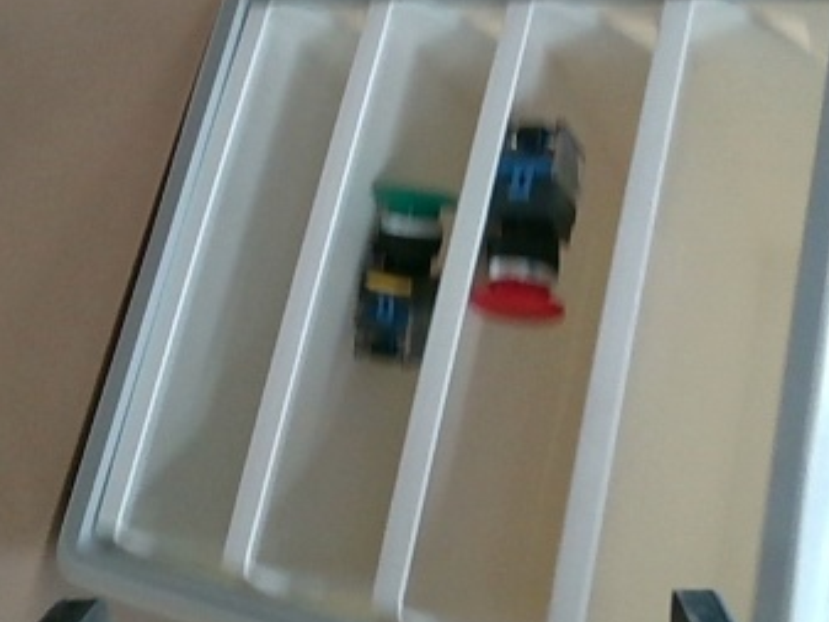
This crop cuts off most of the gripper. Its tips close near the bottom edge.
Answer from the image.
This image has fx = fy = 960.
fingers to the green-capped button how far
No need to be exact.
The straight-line distance between the gripper tips and the green-capped button is 266 millimetres.
